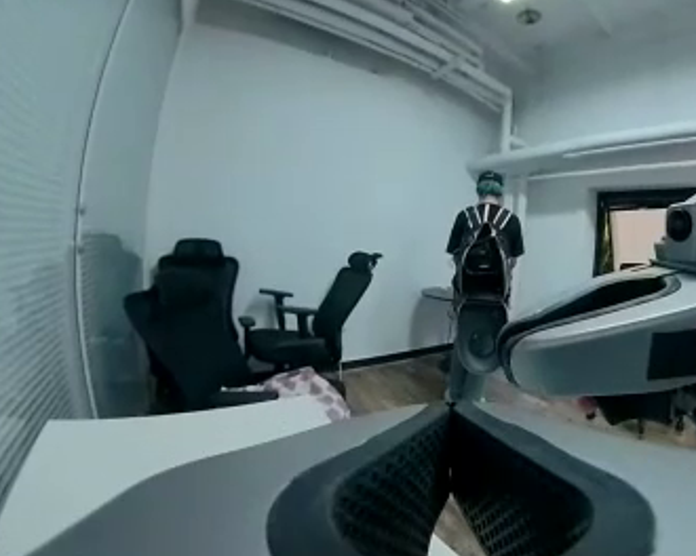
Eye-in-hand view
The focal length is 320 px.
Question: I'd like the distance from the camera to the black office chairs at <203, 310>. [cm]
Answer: 155.8

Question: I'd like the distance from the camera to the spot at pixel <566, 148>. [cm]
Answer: 197.8

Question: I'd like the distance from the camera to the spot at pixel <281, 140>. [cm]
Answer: 235.9

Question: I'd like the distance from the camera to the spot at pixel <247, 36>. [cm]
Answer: 210.1

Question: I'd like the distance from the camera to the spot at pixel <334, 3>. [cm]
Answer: 180.9

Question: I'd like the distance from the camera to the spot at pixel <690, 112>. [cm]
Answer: 125.5

